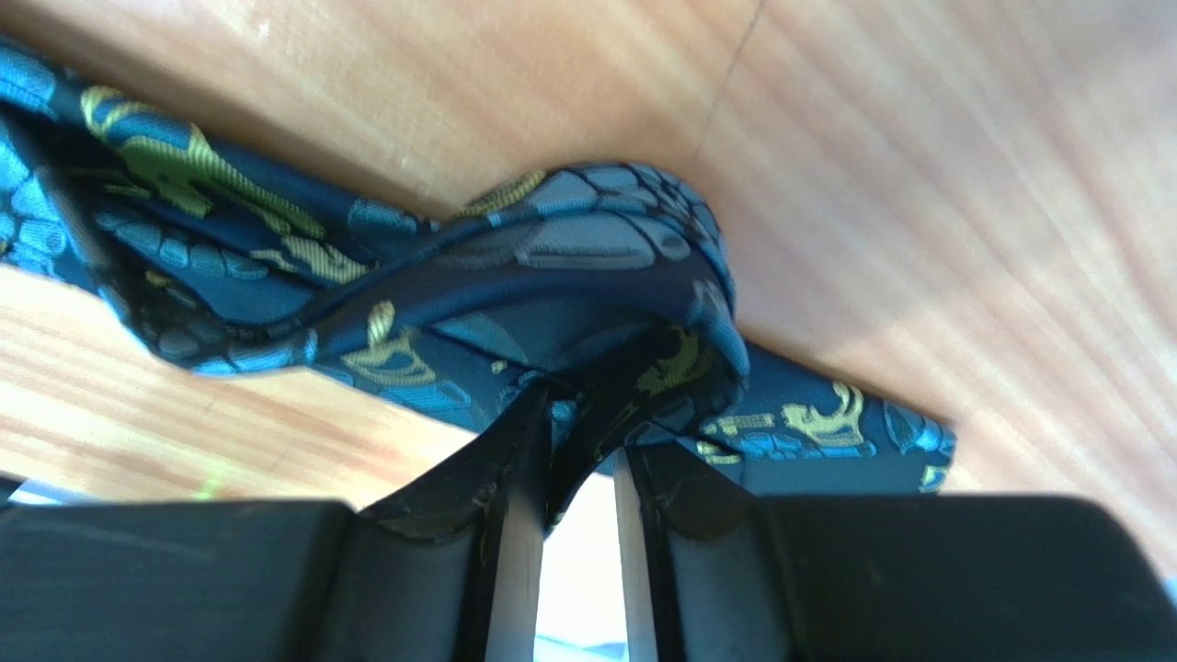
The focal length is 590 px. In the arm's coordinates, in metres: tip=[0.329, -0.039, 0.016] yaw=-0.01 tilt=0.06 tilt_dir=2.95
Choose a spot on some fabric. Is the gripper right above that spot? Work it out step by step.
Fabric: pixel (263, 274)
Going straight down, the gripper lands at: (579, 386)
Gap right in the image ~ -0.059 m
Gap up in the image ~ 0.045 m
Image right, in the arm's axes = (cos(yaw), sin(yaw)) = (cos(-0.01), sin(-0.01)) = (1.000, -0.010)
Image up, in the arm's axes = (-sin(yaw), cos(yaw)) = (0.010, 1.000)
Move = gap right * image right + gap up * image up = -0.059 * (1.000, -0.010) + 0.045 * (0.010, 1.000) = (-0.059, 0.046) m
Target = tip + move = (0.329, -0.039) + (-0.059, 0.046) = (0.270, 0.007) m
Distance to move = sqrt((-0.059)**2 + 0.046**2) = 0.075 m
Lined up (within 0.02 m)? 0.075 >= 0.02, so no
